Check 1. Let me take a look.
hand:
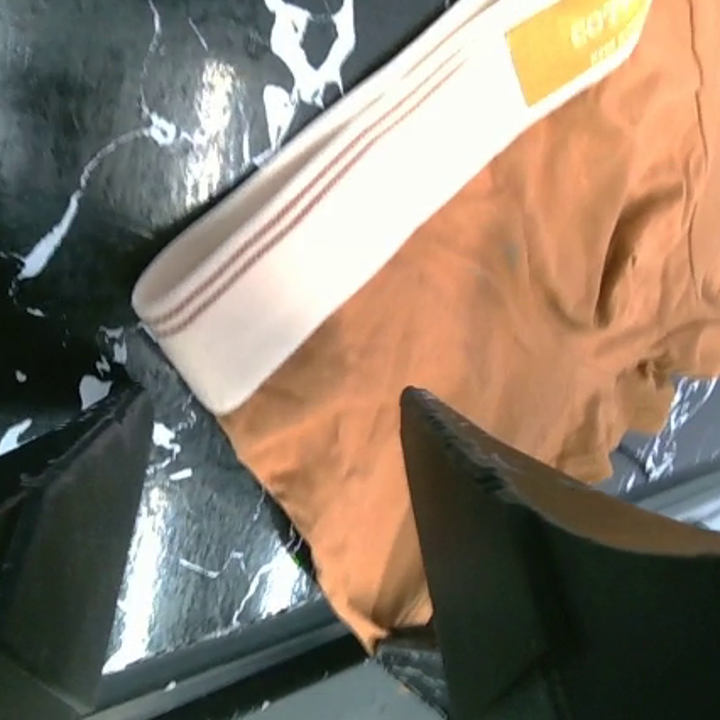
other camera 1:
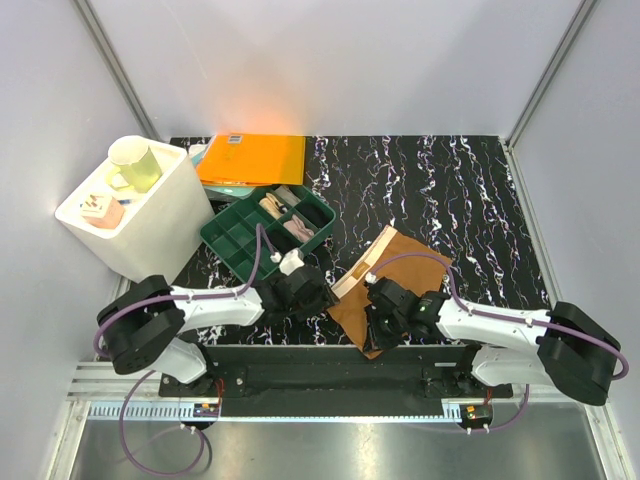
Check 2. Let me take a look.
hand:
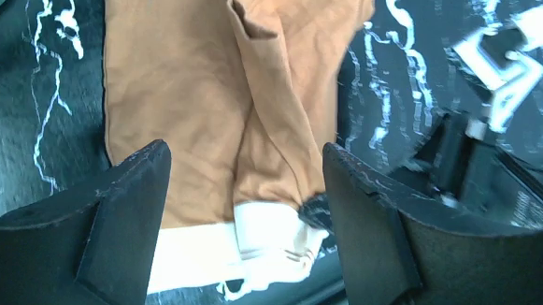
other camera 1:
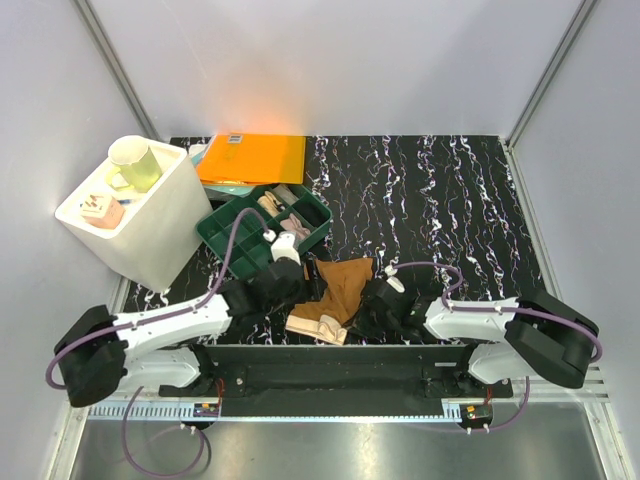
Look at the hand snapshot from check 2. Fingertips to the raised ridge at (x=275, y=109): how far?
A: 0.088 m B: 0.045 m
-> A
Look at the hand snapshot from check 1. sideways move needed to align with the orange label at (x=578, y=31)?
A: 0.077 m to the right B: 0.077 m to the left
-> A
